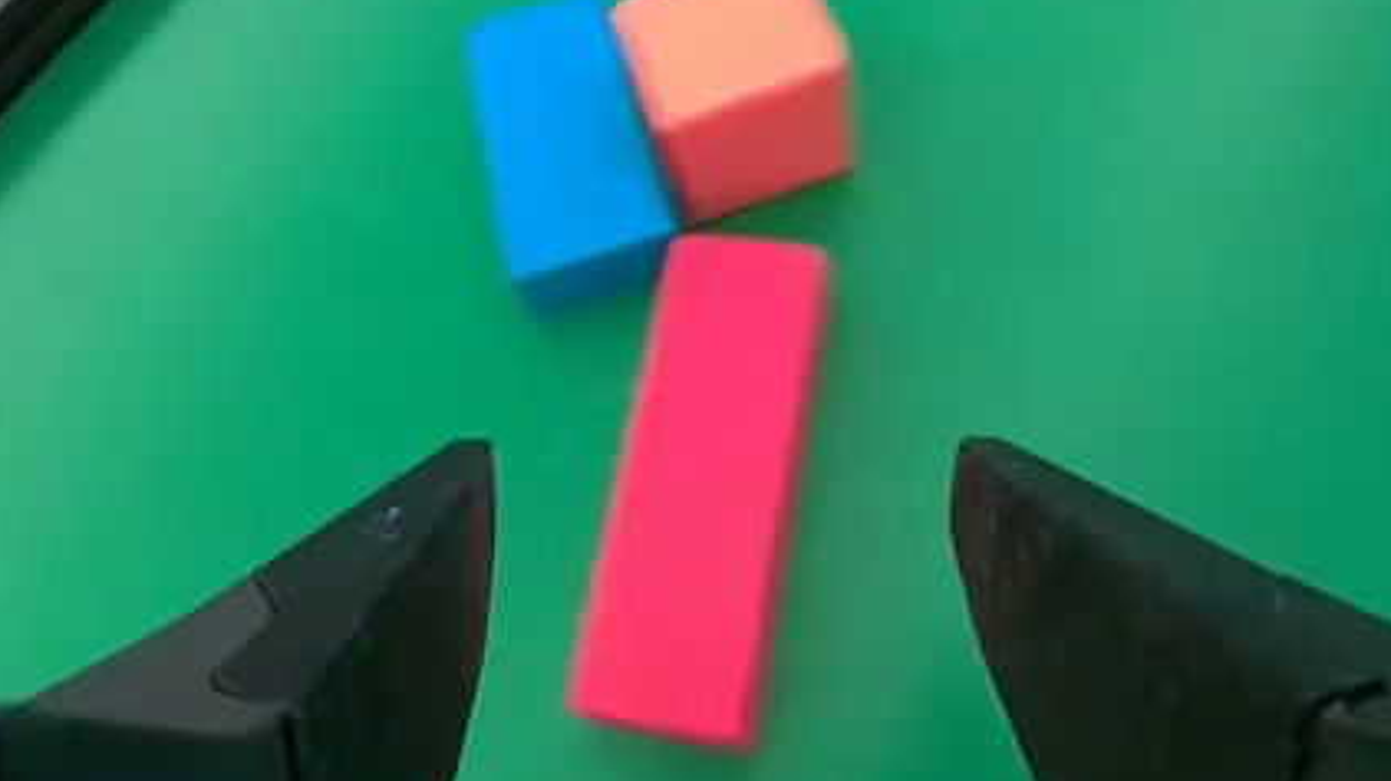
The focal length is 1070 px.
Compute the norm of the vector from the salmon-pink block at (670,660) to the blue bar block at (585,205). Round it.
8 centimeters
